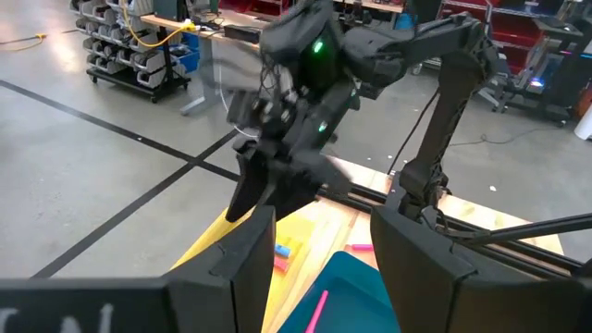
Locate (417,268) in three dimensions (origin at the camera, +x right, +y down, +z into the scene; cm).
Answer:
(3.0, 2.5, 7.4)

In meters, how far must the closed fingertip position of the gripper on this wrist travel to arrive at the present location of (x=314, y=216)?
0.628

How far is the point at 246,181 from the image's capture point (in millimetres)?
344

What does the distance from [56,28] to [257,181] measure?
540.2 centimetres

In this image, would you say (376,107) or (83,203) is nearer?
(83,203)

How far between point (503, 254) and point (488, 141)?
8.818 ft

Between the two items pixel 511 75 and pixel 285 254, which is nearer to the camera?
pixel 285 254

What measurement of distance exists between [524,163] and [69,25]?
5.927 m

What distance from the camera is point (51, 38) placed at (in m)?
3.962

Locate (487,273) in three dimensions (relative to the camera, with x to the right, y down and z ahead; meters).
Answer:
(0.038, 0.021, 0.060)

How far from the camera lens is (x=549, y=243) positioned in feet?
2.338

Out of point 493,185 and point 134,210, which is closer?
point 134,210

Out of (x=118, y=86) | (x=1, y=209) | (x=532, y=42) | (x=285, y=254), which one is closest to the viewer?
(x=285, y=254)

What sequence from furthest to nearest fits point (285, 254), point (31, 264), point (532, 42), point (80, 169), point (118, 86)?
point (532, 42), point (118, 86), point (80, 169), point (31, 264), point (285, 254)

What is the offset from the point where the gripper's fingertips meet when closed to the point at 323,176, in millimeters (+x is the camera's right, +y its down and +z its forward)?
(11, -13, 153)

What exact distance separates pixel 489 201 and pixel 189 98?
2.865 meters

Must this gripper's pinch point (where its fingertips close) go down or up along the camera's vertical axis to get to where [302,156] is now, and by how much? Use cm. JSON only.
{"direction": "up", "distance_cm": 3.0}

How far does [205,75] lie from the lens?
2.907 meters

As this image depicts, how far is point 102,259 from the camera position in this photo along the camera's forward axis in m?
1.549

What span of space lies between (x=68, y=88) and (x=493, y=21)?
15.745 ft

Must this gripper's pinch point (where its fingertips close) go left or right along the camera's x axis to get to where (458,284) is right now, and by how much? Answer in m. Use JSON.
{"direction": "right", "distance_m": 0.022}

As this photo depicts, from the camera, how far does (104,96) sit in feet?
9.624

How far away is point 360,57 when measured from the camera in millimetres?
321

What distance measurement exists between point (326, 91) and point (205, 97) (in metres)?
2.886

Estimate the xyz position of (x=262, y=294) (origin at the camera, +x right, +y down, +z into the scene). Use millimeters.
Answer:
(-10, 35, 84)

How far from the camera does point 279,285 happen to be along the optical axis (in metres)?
0.577

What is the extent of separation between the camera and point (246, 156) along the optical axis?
351 millimetres
